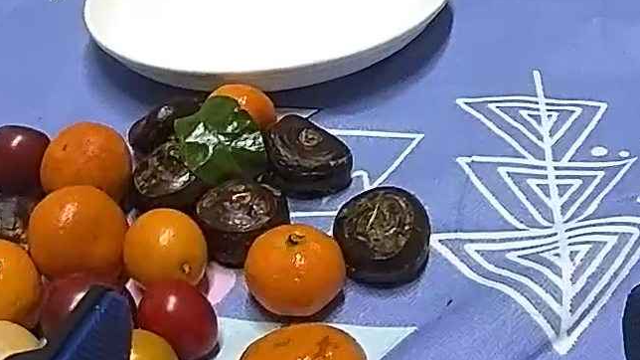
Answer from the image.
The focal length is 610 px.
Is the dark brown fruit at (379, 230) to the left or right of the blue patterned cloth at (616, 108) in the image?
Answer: Left
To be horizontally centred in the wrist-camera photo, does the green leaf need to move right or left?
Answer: Right
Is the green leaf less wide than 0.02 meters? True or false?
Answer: False
